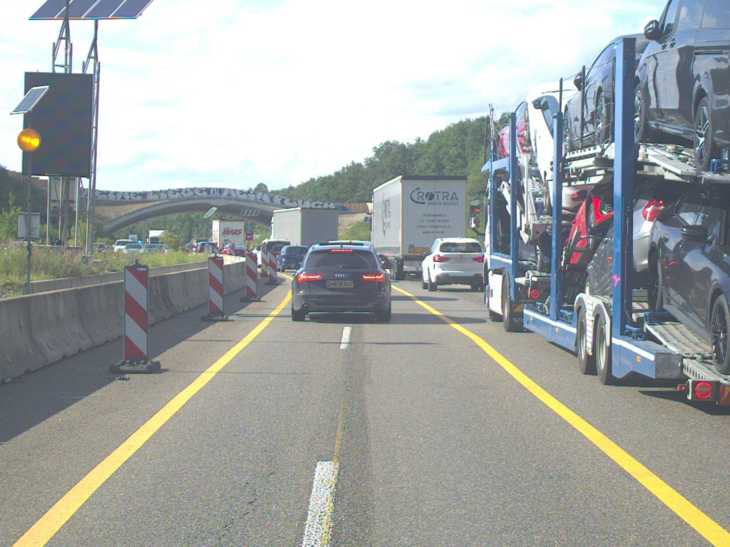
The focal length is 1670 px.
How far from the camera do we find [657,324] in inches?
646

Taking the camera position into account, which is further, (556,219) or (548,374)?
(556,219)

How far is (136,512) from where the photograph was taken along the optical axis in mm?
9283

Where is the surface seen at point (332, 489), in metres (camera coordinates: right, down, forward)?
(-0.19, 1.30, 10.06)

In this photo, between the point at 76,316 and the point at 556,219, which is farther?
the point at 556,219

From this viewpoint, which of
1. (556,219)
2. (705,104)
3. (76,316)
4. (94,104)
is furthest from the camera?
(94,104)

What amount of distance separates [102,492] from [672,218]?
913 cm

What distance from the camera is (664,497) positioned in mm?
9848

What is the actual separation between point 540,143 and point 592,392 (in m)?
11.1

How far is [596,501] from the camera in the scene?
982 cm

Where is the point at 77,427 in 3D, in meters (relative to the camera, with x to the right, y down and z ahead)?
(-2.29, 1.22, 13.29)

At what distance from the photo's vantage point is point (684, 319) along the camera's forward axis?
15.8 m

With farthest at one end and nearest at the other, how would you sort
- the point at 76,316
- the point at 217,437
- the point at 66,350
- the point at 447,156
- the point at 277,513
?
the point at 447,156, the point at 76,316, the point at 66,350, the point at 217,437, the point at 277,513

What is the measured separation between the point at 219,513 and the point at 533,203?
17.4m

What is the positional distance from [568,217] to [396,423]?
11.7 metres

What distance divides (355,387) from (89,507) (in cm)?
778

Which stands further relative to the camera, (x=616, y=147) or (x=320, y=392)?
(x=616, y=147)

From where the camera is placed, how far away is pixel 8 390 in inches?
644

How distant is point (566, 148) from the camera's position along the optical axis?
25.3 m

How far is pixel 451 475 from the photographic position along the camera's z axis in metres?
10.8

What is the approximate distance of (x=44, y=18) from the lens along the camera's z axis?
123 feet

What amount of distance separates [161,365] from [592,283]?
6.53 m

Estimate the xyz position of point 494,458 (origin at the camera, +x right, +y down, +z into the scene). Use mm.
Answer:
(904, 1282, 11641)
